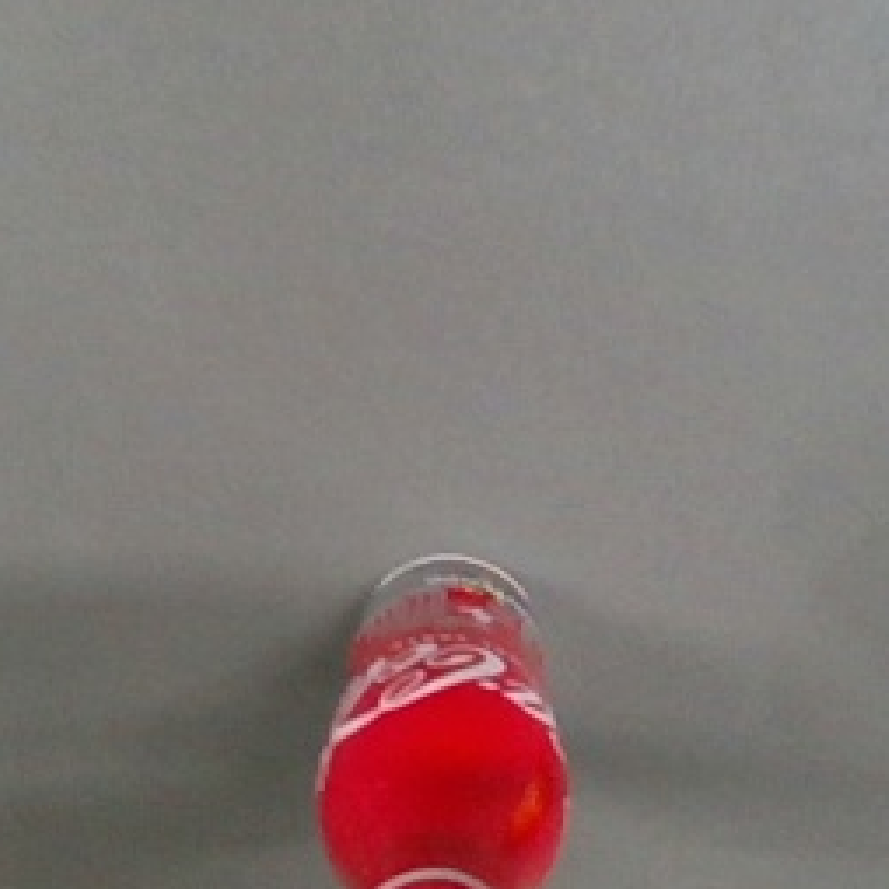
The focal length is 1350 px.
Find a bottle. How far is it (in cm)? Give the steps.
Pixel: (446, 768)
Endpoints: (323, 820), (561, 820)
Apparent size = 561 − 323 = 238 px
Real size ≈ 4.2 cm
Distance from the camera = focal length × real size ÷ apparent size = 1350 × 4.2 ÷ 238 = 23.8 cm
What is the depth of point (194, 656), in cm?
37.9
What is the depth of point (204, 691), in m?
0.381
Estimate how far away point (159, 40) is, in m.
0.345
